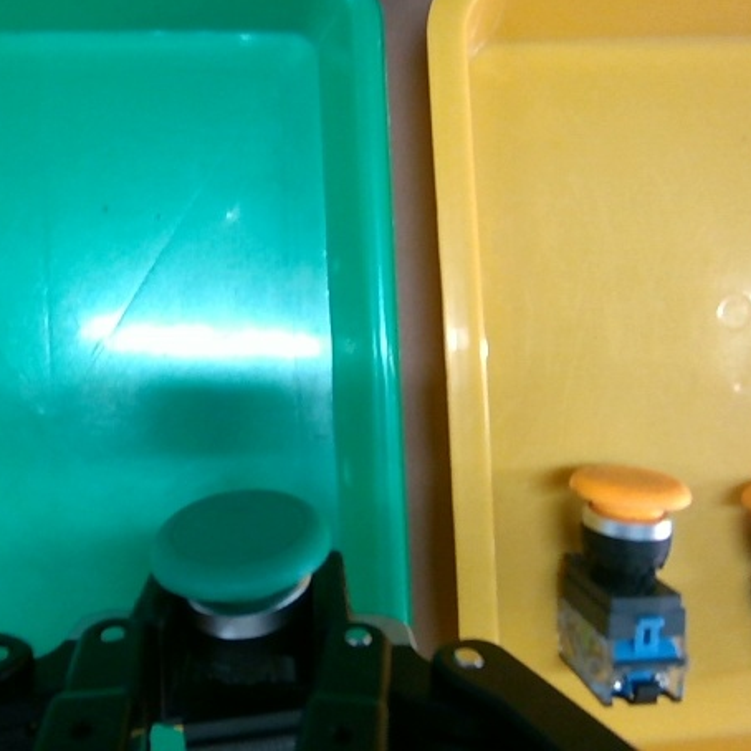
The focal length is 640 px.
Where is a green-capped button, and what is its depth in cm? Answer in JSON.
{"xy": [239, 548], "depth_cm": 13.5}
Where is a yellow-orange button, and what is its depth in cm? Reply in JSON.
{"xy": [621, 493], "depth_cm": 22.4}
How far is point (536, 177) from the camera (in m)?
0.257
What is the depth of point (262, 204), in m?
0.248
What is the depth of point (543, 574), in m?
0.254
